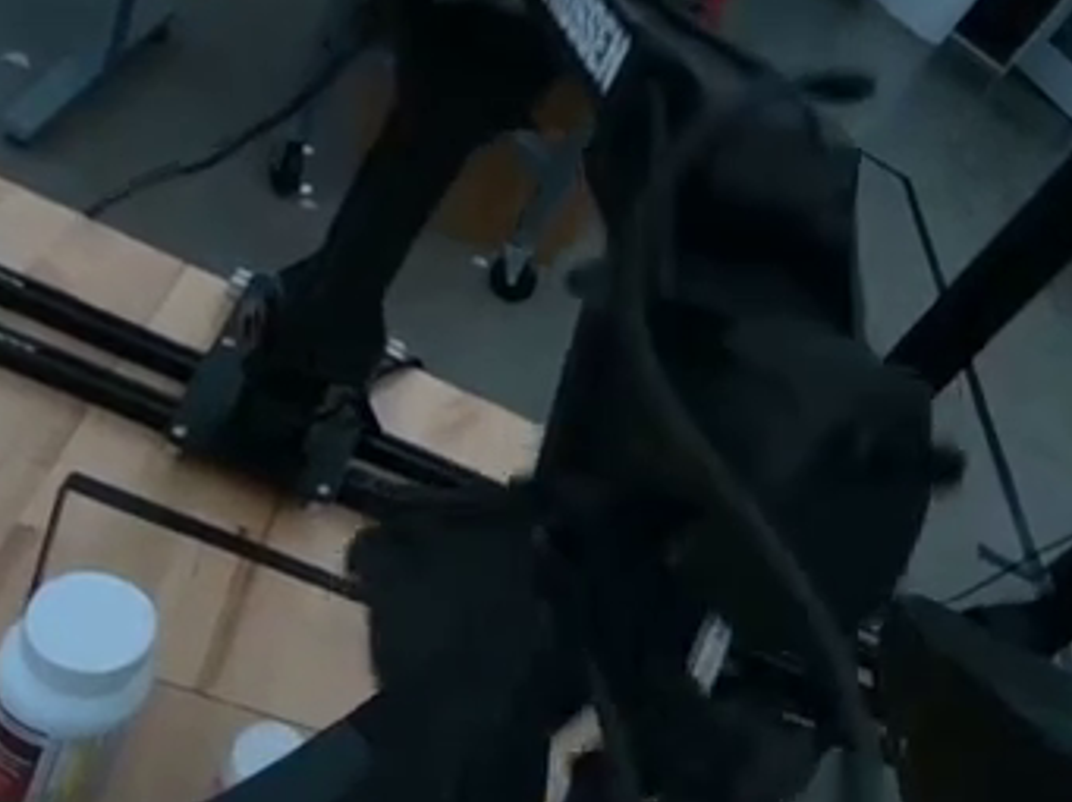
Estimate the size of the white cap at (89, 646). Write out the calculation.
Physical size ~ 5.3 cm
Endpoints: (89, 573), (89, 693)
Size in the image = 693 - 573 = 120 px
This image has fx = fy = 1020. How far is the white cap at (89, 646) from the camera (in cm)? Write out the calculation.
Distance from the camera = focal length * physical size / size in the image = 1020 * 5.3 / 120 = 45.0 cm
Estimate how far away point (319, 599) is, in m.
0.720
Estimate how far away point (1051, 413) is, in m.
4.314
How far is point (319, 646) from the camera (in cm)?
69.5
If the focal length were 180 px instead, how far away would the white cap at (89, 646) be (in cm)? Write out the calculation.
Distance from the camera = focal length * physical size / size in the image = 180 * 5.3 / 120 = 8.0 cm
